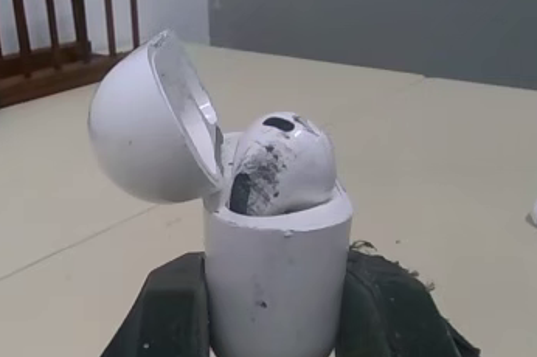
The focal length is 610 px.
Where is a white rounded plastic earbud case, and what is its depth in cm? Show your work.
Pixel: (275, 269)
Edge pixels: (142, 46), (328, 353)
Size in the image = √((328 - 142)² + (353 - 46)²) = 359 px
Physical size ≈ 4.8 cm
Depth = focal length × physical size / size in the image = 610 × 4.8 / 359 = 8.2 cm
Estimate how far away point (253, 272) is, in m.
0.078
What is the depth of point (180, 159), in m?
0.075
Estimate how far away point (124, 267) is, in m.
0.289
